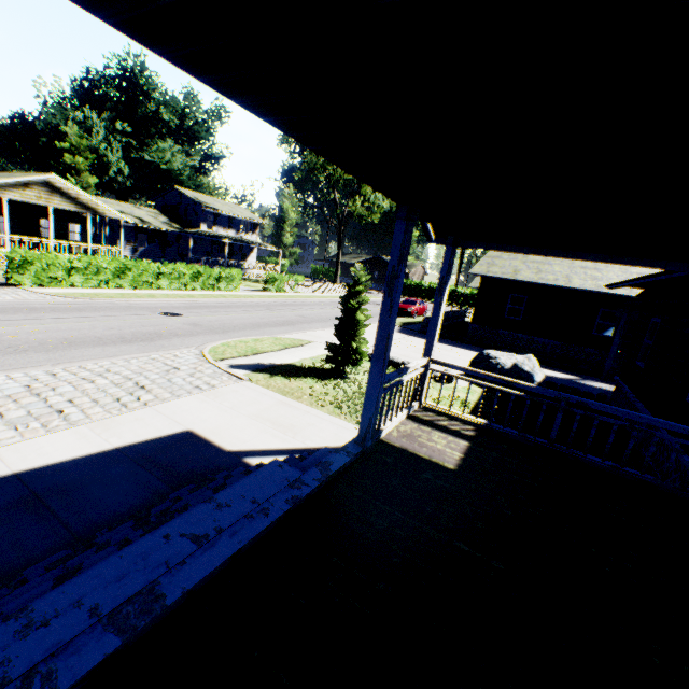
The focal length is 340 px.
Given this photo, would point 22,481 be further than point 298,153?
No

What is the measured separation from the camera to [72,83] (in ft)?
166

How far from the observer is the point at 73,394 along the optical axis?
7.45 meters

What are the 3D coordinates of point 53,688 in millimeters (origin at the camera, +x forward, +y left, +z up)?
(1947, 1646, -1944)

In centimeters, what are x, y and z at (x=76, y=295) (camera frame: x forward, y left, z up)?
(1742, 1353, 248)

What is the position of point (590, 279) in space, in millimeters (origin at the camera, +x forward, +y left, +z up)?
(21125, -15085, 3994)

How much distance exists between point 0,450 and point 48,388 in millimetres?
2420

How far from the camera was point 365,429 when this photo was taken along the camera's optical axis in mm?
5090

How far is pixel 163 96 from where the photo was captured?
55469mm

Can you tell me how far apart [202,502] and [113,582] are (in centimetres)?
100

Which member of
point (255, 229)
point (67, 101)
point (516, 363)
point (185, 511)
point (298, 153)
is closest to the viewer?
point (185, 511)

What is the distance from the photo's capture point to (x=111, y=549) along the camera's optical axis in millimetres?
3057

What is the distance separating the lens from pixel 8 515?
14.1ft

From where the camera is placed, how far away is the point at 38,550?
3902 mm

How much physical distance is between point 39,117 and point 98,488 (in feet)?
209

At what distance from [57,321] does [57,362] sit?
16.4ft

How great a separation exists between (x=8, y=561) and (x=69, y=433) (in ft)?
9.34

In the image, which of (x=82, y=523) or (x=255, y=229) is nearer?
(x=82, y=523)

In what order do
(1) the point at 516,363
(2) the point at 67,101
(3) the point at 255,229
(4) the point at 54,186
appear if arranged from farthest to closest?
(2) the point at 67,101 → (3) the point at 255,229 → (4) the point at 54,186 → (1) the point at 516,363

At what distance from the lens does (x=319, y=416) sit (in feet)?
27.7

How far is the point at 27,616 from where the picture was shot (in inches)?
89.3

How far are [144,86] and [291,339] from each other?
58.8 meters

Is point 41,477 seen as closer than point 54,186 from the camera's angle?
Yes
